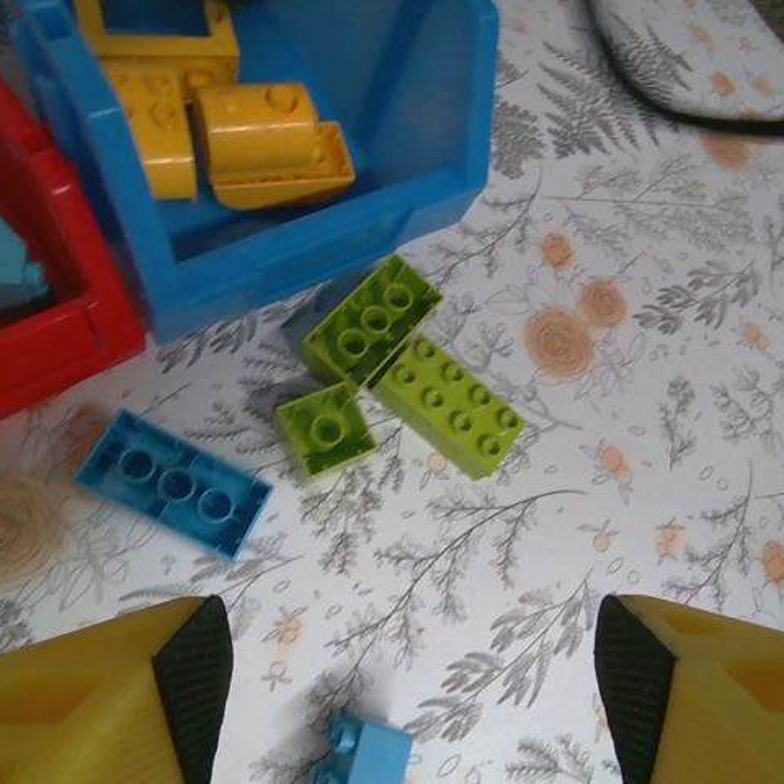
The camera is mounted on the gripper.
Q1. If the small green brick near (425, 387) tows the blue brick near (146, 469) behind it, which way is the pair heading in the image, left or right?
A1. right

Q2. Someone facing the camera is told to glance toward the blue brick near (146, 469). With 12 o'clock straight ahead, should they glance nearer 9 o'clock or 3 o'clock?
A2. 3 o'clock

